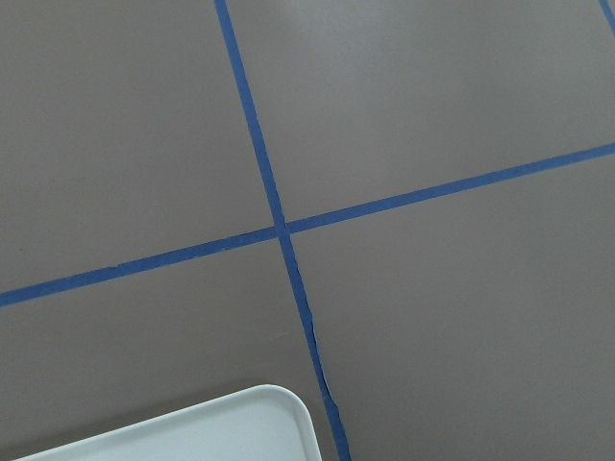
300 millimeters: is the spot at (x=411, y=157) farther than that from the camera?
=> Yes.
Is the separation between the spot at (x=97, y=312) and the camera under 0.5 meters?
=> Yes.
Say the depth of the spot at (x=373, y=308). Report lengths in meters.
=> 0.368 meters.
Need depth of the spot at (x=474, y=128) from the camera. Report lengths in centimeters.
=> 41.5 centimeters.
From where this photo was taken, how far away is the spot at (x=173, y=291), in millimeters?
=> 347 millimeters.
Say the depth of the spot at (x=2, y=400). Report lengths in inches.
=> 12.4 inches.
